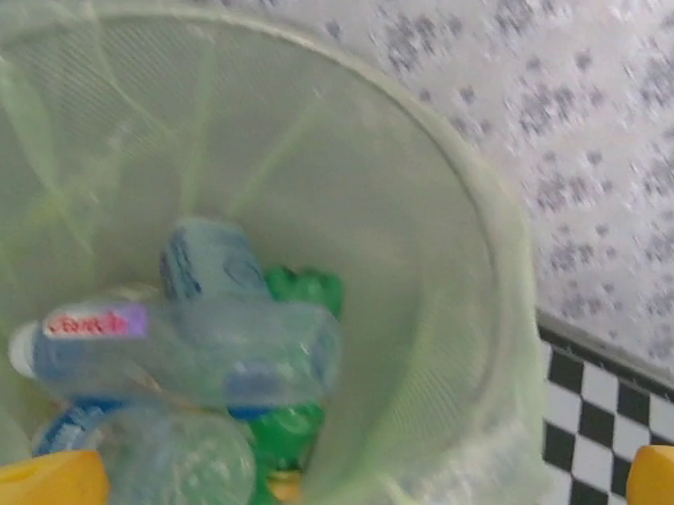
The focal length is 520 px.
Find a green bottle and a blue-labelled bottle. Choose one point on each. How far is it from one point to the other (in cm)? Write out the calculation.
Green bottle: pixel (302, 290), depth ≈ 36.7 cm
Blue-labelled bottle: pixel (213, 266), depth ≈ 33.5 cm
Difference in the image plane ≈ 5.6 cm
Depth difference = 36.7 - 33.5 = 3.2 cm
Distance = sqrt(difference in the image plane^2 + depth difference^2) = sqrt(5.6^2 + 3.2^2) = 6.4 cm
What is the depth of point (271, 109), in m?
0.31
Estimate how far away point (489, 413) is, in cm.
18.9
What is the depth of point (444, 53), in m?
0.39
